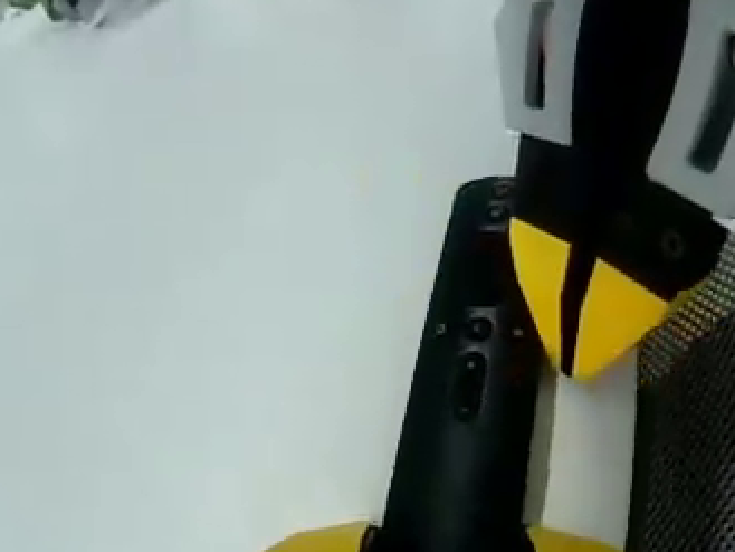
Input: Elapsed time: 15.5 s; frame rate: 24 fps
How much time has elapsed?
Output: 15.5 s
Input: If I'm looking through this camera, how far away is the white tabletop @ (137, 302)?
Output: Roughly 18.8cm.
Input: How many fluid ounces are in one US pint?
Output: There are 16 US fluid ounces in one US pint.
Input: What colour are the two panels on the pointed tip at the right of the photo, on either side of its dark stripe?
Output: Yellow
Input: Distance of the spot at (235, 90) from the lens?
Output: Roughly 26.5cm.
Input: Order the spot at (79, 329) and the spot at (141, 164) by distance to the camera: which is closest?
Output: The spot at (79, 329).
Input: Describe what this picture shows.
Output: A close-up view of a long black object with small holes or sockets on it, beside a pointed yellow and black tip with grey parts, against a white surface with dark mesh at the right.
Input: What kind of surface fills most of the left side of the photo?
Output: A plain white surface
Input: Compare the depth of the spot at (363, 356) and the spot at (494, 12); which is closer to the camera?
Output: The spot at (363, 356).
